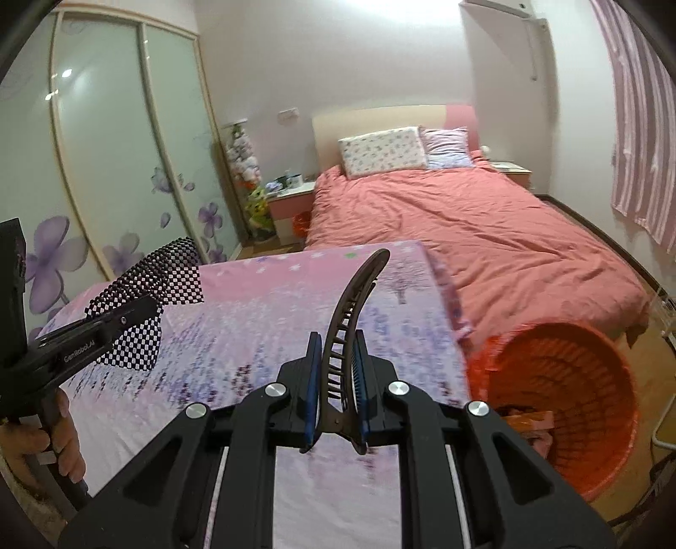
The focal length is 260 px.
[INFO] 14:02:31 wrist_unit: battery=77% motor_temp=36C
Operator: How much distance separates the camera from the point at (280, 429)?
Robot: around 0.2ft
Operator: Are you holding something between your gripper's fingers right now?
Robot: Yes, a dark, curved object with a row of slots is held between my fingers.
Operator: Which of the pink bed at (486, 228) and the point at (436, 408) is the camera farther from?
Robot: the pink bed at (486, 228)
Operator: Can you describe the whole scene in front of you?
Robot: I'm in a bedroom with a bed against the back wall, sliding doors decorated with purple flowers on the left and a striped curtain on the right. In front of me is a surface covered by a pink, white and purple patterned cloth, with a black-and-white checkered cloth on its left side and a red-orange basket to its right. A second gripper, held by a hand, reaches in from the left.
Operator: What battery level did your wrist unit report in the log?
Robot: The log reports a battery level of 77%.
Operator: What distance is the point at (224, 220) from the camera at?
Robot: around 6.9ft
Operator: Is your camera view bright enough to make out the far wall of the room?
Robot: Yes, the room is well lit and the far wall is clearly visible.
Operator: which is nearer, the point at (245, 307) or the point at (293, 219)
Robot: the point at (245, 307)
